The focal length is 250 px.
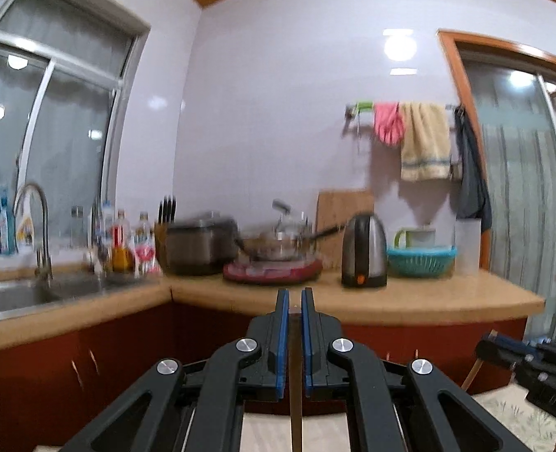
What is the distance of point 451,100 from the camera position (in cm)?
91.1

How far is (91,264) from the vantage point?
2.948 feet

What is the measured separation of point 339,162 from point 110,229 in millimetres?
1103

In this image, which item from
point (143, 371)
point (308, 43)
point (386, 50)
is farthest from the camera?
point (308, 43)

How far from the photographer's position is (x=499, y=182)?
3.326 ft

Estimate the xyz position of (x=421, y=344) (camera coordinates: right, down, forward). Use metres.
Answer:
(0.341, 0.286, 0.492)

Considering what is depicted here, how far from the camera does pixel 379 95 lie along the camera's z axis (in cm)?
105.5

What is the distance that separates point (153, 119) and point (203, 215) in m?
0.837

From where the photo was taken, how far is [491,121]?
1.001 meters

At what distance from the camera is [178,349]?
0.781 metres

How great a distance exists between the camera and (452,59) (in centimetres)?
86.7

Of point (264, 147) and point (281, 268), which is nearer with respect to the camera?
point (281, 268)

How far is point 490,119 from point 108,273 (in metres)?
2.160

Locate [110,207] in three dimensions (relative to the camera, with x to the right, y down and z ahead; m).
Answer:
(-0.853, -0.100, 1.089)

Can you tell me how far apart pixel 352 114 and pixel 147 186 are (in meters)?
1.173

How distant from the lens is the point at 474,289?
0.571 metres

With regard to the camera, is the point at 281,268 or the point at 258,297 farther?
the point at 281,268

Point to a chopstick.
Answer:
(295, 412)
